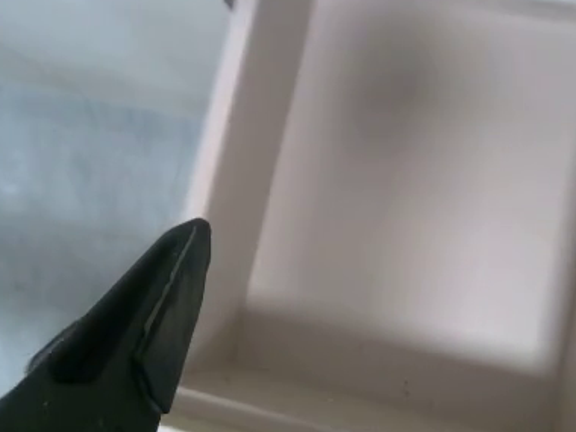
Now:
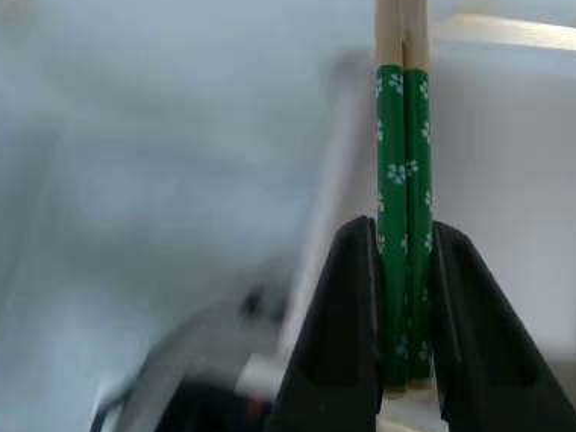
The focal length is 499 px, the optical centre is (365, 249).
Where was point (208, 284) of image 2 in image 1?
[119, 267]
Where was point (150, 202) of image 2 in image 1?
[46, 171]
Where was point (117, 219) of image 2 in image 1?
[8, 192]
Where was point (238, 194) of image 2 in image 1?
[150, 160]
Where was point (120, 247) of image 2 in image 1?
[13, 226]
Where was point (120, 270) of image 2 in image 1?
[15, 253]
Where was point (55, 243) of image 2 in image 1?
out of view
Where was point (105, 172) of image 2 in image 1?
out of view
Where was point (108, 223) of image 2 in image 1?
out of view
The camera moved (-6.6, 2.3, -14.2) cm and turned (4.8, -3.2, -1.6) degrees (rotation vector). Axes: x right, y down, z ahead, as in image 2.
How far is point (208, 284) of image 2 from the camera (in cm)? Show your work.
In image 1: (119, 267)
Lens distortion: small
Corrected for the turn = (119, 267) rotated by (-4.8, 3.2, 1.6) degrees = (150, 302)
Disparity in x = 150 - 208 = -58 px
Pixels from centre = 150 - 365 = -215 px
Depth = (focal length × move right - pixels from centre × move ahead) / disparity = (499 × (-6.6) - (-215) × (-14.2)) / (-58) = (-3293.4 - 3053) / (-58) = -6346.4 / (-58) = 109.4 cm
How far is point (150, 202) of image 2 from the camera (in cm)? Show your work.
In image 1: (46, 171)
Lens distortion: small
Corrected for the turn = (46, 171) rotated by (-4.8, 3.2, 1.6) degrees = (88, 207)
Disparity in x = 88 - 150 = -62 px
Pixels from centre = 88 - 365 = -277 px
Depth = (focal length × move right - pixels from centre × move ahead) / disparity = (499 × (-6.6) - (-277) × (-14.2)) / (-62) = (-3293.4 - 3933.4) / (-62) = -7226.8 / (-62) = 116.6 cm
